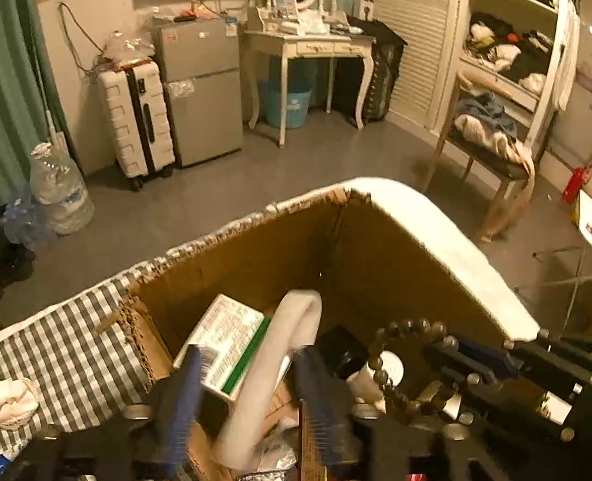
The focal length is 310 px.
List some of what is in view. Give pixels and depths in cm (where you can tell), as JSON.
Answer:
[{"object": "crumpled white cloth", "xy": [4, 404], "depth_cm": 17.9}, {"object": "checked cover", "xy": [69, 373], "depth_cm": 25.2}, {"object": "curved white tube", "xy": [275, 358]}]

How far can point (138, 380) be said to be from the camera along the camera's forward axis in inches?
10.49

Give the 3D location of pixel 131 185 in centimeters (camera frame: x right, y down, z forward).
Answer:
(-81.5, -29.9, 137.9)

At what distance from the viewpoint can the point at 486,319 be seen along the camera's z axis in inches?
7.78

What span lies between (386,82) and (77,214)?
6.617ft

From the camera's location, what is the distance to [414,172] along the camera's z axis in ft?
5.638

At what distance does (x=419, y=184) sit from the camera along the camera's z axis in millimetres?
1640

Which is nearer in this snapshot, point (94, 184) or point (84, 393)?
point (84, 393)

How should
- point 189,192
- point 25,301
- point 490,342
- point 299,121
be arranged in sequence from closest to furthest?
1. point 490,342
2. point 25,301
3. point 189,192
4. point 299,121

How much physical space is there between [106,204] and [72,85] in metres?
0.714

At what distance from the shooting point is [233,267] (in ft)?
0.770

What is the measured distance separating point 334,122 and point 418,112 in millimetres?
612

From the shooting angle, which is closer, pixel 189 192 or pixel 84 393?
pixel 84 393

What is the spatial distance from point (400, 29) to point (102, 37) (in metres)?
1.806

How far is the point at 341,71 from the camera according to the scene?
188.5 centimetres

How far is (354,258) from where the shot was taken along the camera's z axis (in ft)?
0.966

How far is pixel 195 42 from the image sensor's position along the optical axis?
1135 millimetres

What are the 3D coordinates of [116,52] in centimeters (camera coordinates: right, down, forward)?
(-74.8, -87.7, 101.4)
